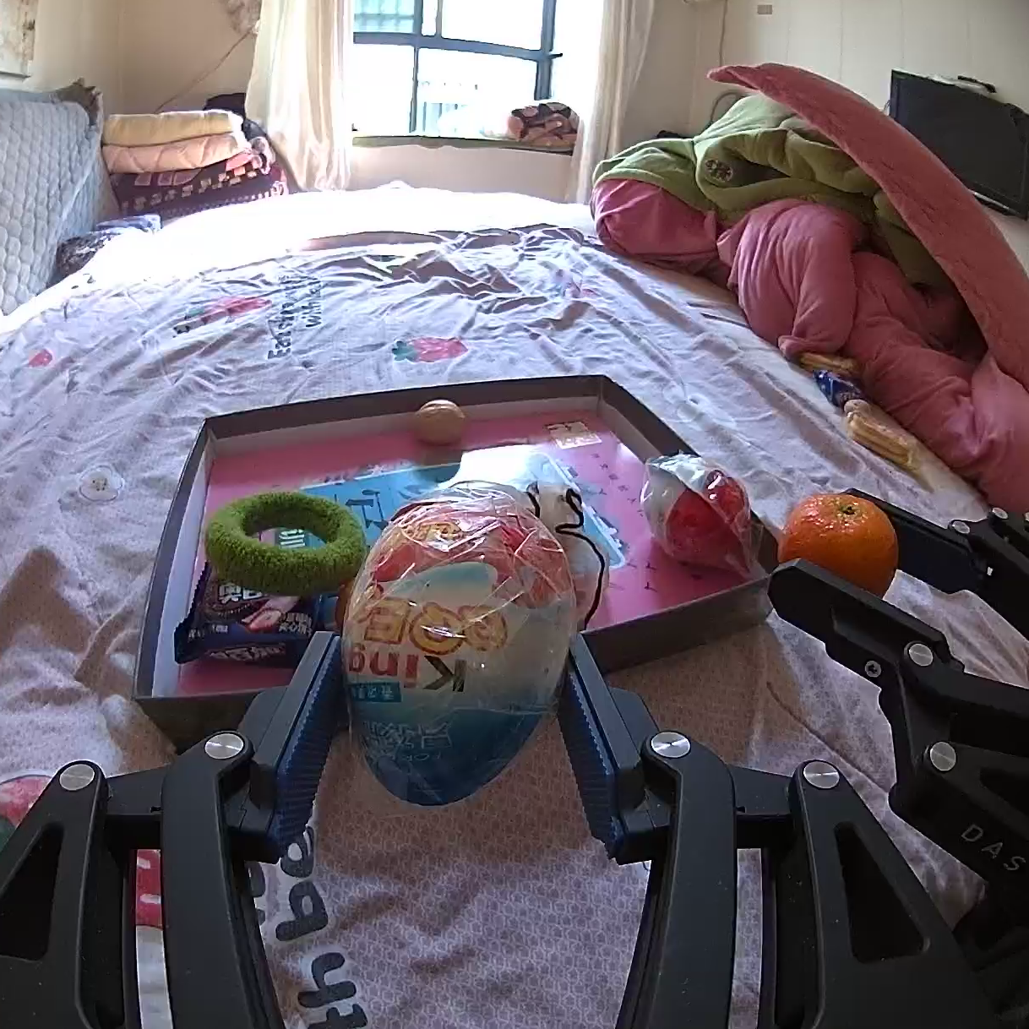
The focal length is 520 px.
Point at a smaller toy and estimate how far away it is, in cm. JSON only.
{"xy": [440, 424], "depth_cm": 34.8}
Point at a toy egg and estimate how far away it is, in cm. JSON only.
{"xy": [463, 615], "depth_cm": 9.9}
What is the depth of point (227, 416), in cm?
33.9
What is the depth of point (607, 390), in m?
0.39
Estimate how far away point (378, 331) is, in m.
0.51
